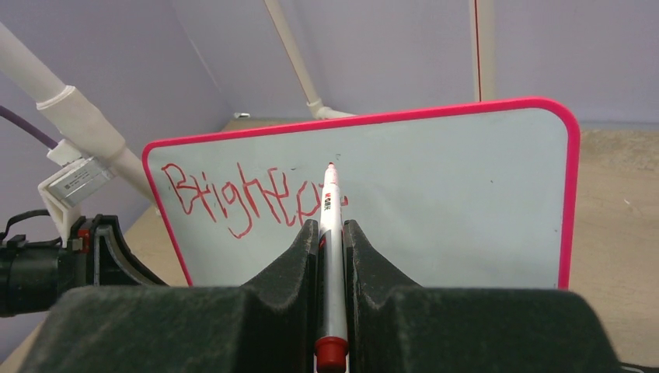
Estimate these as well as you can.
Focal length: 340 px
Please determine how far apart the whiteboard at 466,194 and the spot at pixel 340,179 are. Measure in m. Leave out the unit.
0.088
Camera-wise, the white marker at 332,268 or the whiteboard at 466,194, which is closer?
white marker
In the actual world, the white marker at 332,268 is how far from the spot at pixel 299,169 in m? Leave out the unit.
0.169
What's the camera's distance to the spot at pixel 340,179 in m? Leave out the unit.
0.250
